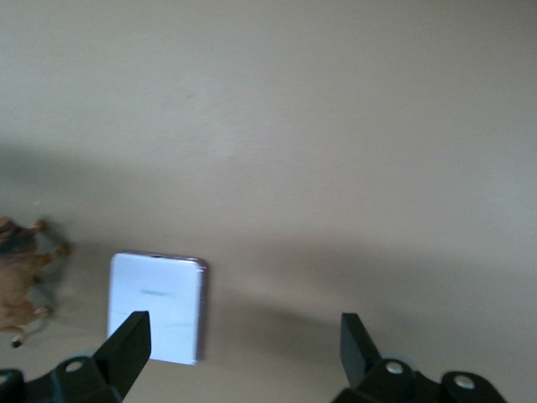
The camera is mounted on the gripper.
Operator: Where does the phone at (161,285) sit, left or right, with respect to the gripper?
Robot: Measured against the claw, the phone at (161,285) lies left.
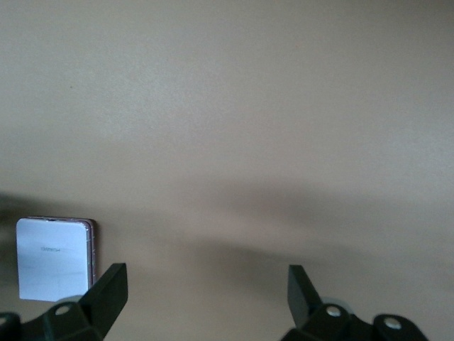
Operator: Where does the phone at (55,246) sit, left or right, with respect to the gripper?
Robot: Measured against the claw, the phone at (55,246) lies left.
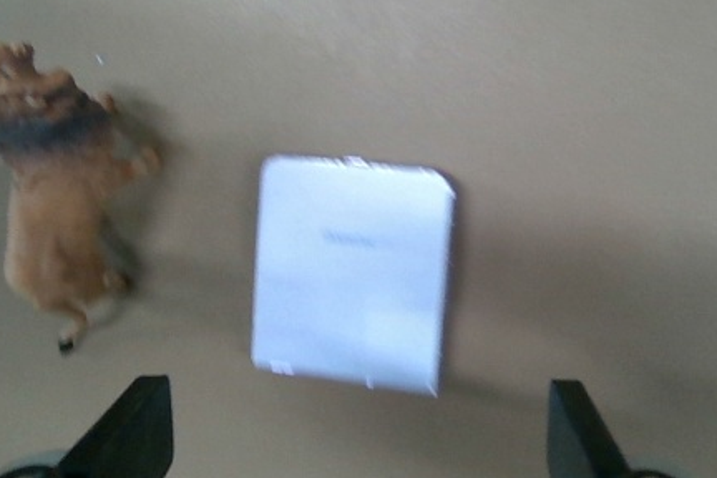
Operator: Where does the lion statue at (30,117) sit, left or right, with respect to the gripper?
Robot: Measured against the claw, the lion statue at (30,117) lies left.
